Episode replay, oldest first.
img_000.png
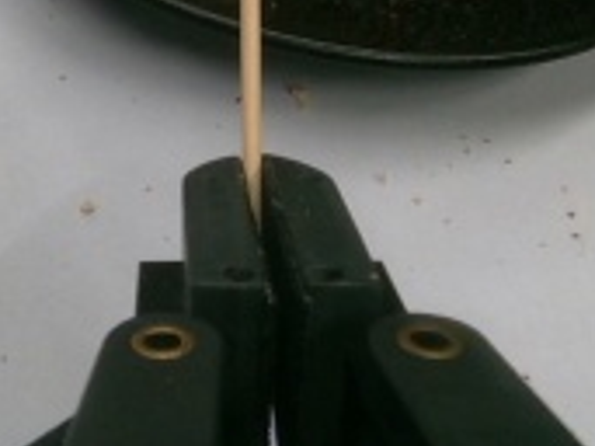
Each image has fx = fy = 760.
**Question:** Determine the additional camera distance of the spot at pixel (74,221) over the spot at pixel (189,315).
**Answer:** 68 mm

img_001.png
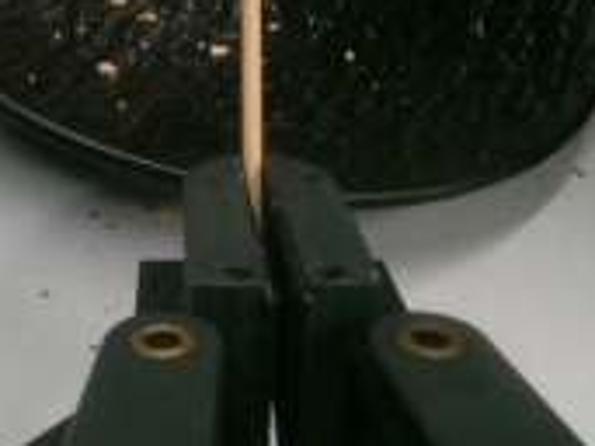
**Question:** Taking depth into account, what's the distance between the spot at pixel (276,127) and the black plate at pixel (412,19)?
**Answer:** 71 mm

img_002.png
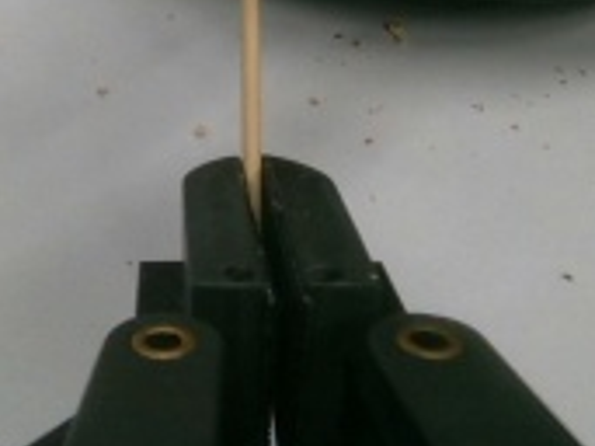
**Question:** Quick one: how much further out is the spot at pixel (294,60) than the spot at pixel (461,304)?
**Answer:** 25 mm

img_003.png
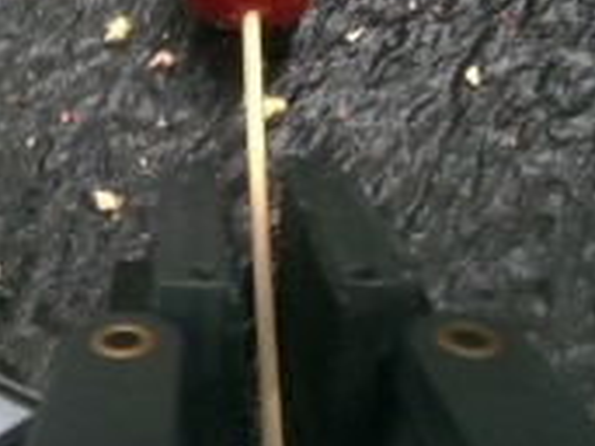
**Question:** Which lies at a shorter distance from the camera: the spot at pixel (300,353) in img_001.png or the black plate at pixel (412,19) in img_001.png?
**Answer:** the spot at pixel (300,353) in img_001.png

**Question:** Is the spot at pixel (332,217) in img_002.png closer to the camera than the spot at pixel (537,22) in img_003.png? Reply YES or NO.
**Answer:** YES

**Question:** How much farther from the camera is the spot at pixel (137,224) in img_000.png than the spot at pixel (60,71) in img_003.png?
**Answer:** 28 mm

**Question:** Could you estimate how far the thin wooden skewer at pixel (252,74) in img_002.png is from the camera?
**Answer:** 100 mm

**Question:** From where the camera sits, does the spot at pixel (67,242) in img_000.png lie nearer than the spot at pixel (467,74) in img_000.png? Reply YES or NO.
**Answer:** YES

